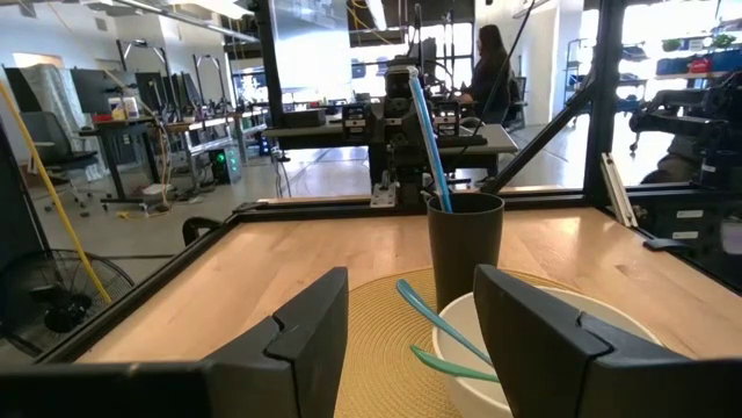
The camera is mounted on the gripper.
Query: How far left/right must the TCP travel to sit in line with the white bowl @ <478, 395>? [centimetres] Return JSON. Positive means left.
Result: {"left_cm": -5.0}
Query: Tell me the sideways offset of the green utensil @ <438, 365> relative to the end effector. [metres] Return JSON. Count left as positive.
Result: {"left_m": -0.029}
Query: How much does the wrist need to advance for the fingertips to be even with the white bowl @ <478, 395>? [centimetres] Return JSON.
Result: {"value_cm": 7.1}
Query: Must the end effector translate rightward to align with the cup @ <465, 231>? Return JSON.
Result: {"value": true}
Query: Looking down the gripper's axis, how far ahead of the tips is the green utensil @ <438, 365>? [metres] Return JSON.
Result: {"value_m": 0.088}
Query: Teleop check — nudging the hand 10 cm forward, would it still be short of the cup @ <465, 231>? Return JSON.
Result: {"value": true}
